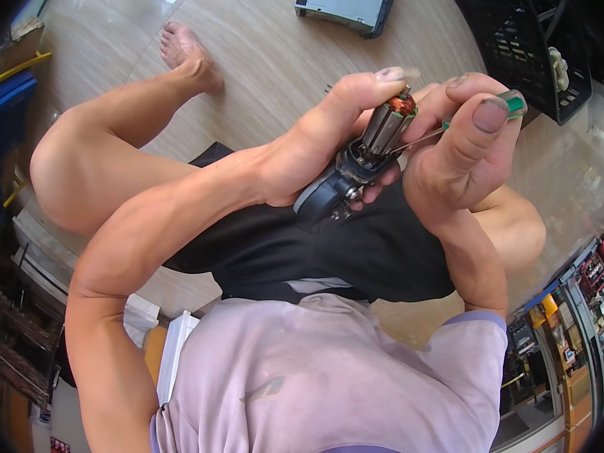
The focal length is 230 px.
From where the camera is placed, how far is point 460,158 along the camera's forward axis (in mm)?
93

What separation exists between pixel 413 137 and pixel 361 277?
0.286 meters

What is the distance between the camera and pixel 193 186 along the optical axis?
0.159 meters

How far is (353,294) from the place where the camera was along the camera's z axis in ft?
1.396

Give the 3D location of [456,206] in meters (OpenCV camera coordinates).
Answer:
(0.097, -0.013, 0.122)

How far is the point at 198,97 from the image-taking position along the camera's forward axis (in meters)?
0.465

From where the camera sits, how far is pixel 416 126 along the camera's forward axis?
0.385 ft

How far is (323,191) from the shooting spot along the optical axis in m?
0.173

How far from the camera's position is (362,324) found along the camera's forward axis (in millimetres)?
345

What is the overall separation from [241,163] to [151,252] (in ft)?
0.365

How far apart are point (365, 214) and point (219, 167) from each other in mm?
267

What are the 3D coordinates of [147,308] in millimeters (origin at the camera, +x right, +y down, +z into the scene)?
(-880, 463, 1043)

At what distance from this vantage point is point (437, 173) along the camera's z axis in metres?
0.112

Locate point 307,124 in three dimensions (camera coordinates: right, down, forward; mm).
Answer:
(3, -58, 123)

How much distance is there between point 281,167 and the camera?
0.465ft
